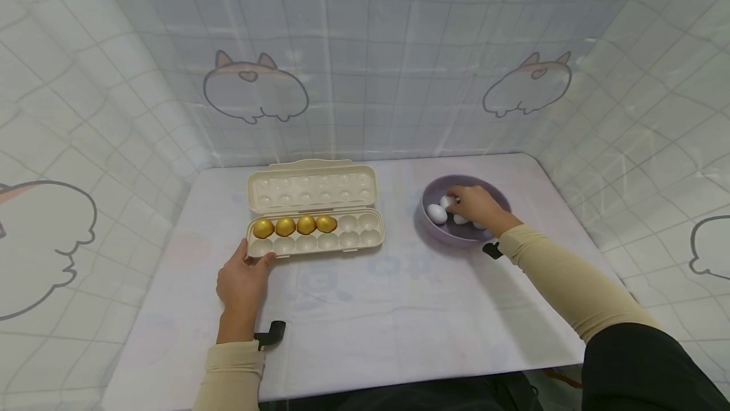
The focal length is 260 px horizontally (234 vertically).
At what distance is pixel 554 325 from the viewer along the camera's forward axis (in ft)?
1.71

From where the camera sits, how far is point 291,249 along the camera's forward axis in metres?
0.59

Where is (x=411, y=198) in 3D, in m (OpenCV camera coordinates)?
(0.100, -0.021, 0.720)

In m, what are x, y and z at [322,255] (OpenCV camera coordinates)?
(-0.120, 0.125, 0.602)

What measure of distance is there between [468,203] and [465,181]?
4.00 inches

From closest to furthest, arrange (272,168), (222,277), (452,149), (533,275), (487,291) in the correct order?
(533,275), (222,277), (487,291), (272,168), (452,149)

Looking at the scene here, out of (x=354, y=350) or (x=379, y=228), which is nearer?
(x=354, y=350)

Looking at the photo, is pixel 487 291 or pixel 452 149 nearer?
pixel 487 291

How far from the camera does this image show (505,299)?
0.55 m

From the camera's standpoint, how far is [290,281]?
1.839ft

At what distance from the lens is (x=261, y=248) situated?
58.4cm

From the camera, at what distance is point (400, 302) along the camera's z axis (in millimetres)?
541

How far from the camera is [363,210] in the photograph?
2.053 ft

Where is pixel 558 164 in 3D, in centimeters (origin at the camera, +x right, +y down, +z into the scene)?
(49.9, -12.4, 72.0)

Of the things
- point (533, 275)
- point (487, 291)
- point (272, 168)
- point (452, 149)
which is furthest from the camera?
point (452, 149)

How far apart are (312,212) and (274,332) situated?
279mm

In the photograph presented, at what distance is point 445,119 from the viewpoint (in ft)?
2.20

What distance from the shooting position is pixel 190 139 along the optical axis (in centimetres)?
66.8

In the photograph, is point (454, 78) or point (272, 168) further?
point (272, 168)

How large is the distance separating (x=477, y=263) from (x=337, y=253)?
0.32 metres

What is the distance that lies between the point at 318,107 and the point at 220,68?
0.20m

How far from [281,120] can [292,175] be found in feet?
0.48

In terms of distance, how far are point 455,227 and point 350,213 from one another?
25.9cm
